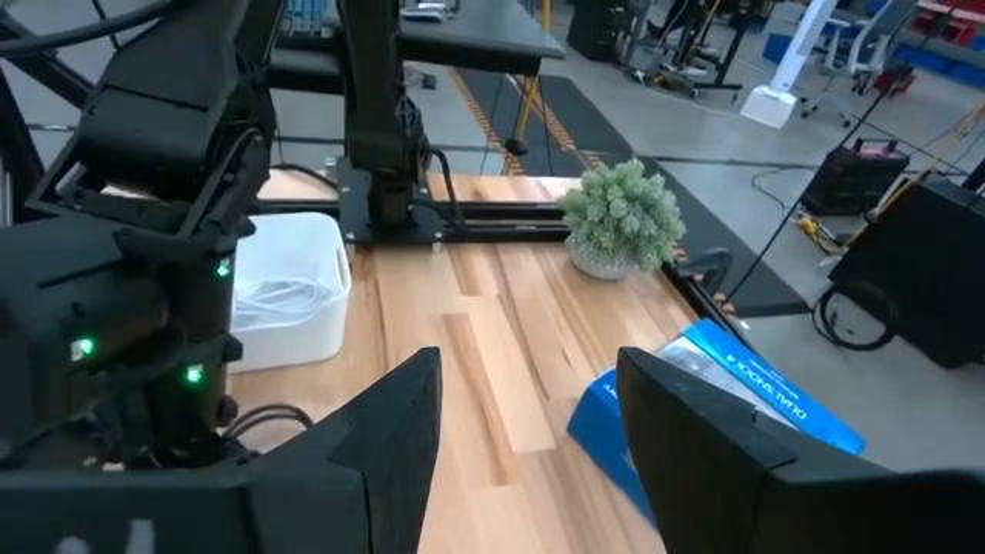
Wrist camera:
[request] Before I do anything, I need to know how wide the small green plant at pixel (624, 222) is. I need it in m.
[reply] 0.13 metres.
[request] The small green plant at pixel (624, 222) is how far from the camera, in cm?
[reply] 56 centimetres.
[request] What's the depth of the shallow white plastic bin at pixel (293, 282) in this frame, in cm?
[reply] 51 centimetres.
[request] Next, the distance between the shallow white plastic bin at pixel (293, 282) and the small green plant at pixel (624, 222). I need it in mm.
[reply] 364 millimetres.
